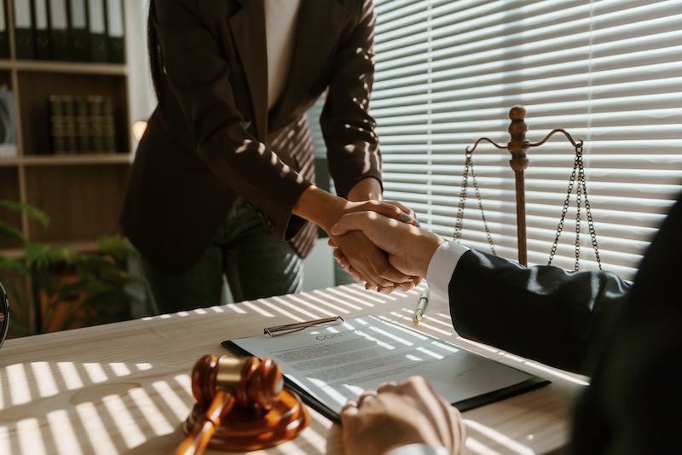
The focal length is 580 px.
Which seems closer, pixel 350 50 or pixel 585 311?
pixel 585 311

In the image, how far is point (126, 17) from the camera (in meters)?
2.96

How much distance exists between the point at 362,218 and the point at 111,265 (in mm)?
2053

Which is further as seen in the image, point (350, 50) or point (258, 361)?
point (350, 50)

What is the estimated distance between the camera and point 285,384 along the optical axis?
70 centimetres

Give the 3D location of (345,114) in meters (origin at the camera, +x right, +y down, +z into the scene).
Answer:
(0.01, -0.28, 1.42)

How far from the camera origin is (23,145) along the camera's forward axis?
2865 millimetres

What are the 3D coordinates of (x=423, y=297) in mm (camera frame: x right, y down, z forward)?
(151, 128, 1064)

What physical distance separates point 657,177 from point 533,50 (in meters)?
0.47

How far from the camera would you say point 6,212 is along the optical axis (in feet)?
9.62

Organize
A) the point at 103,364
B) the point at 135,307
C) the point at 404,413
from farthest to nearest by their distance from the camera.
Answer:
1. the point at 135,307
2. the point at 103,364
3. the point at 404,413

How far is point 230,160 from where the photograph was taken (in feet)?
3.82

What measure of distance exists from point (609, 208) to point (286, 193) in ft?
2.53

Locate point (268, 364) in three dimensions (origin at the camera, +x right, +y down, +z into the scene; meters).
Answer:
(-0.07, 0.13, 0.56)

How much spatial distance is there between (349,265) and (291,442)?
2.00 feet

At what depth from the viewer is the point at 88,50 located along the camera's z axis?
2.82 meters

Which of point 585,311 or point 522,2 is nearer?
point 585,311

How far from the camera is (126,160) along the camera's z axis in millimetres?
2938

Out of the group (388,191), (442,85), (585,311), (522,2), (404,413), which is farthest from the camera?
(388,191)

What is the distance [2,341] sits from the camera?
838mm

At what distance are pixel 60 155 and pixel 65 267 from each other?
61 centimetres

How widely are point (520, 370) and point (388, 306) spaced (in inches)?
15.2

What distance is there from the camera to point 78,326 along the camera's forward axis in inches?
108
